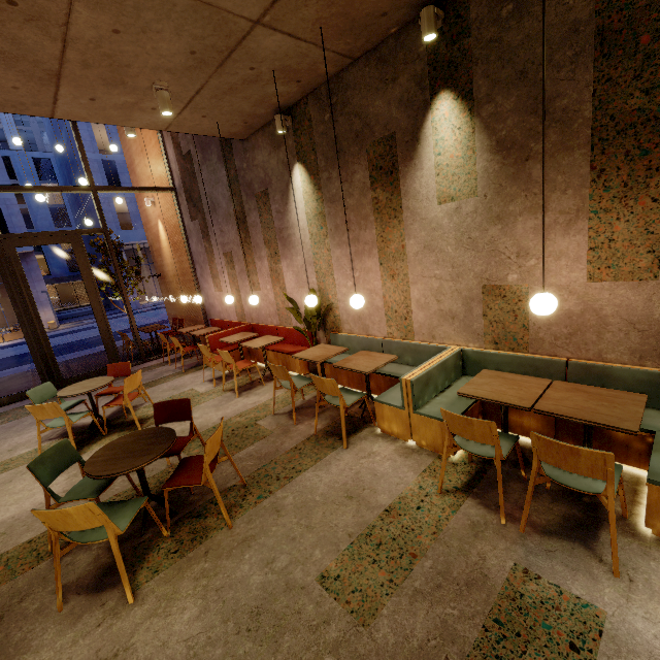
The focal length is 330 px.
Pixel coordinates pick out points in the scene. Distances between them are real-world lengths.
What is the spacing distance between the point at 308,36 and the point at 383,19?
828mm

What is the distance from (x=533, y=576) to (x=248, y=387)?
504 cm

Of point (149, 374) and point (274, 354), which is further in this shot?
point (149, 374)

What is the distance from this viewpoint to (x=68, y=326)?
25.3 m

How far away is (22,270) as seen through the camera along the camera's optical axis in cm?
743

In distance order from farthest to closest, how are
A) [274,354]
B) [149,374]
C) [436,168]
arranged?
[149,374], [274,354], [436,168]

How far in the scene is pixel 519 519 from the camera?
8.59ft

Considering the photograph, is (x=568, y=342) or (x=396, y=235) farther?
(x=396, y=235)

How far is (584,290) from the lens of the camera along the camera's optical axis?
10.6 feet

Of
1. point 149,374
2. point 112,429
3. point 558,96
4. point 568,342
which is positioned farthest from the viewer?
point 149,374

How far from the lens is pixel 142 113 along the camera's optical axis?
4855mm

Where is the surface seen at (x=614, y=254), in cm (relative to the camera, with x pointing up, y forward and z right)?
(69, 300, 258)

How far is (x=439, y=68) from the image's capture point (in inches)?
143

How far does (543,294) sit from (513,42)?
8.07 ft

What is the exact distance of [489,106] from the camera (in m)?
3.39

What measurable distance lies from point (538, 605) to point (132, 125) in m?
7.27

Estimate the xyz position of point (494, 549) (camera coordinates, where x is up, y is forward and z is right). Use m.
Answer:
(-1.60, 2.41, 1.20)

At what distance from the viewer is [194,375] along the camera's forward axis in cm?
743

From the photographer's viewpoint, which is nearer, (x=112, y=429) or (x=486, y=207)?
(x=486, y=207)

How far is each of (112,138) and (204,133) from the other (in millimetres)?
30258

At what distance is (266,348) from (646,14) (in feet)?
21.6

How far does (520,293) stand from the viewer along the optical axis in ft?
12.0

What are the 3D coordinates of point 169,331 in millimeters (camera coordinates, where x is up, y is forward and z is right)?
(-51, 10938, -5315)
